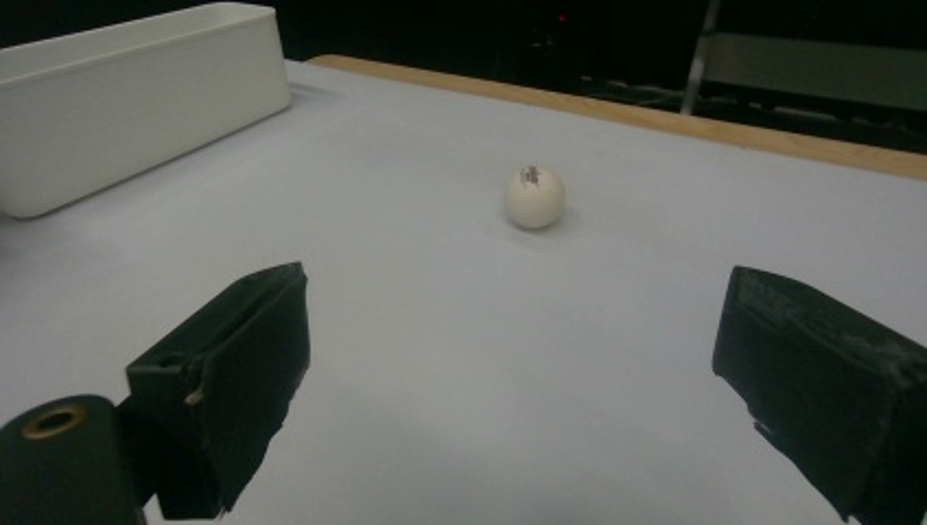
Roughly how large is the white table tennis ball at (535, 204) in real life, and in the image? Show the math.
True size ≈ 3.9 cm
Edge pixels: (535, 167), (535, 228)
Size in the image = 228 − 167 = 61 px
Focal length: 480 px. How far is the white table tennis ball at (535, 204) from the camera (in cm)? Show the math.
Distance = focal length × true size ÷ size in the image = 480 × 3.9 ÷ 61 = 30.7 cm
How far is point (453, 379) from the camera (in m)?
0.23
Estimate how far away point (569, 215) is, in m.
0.33
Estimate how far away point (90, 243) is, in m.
0.33
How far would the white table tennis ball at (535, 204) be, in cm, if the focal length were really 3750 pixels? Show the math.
Distance = focal length × true size ÷ size in the image = 3750 × 3.9 ÷ 61 = 239.8 cm
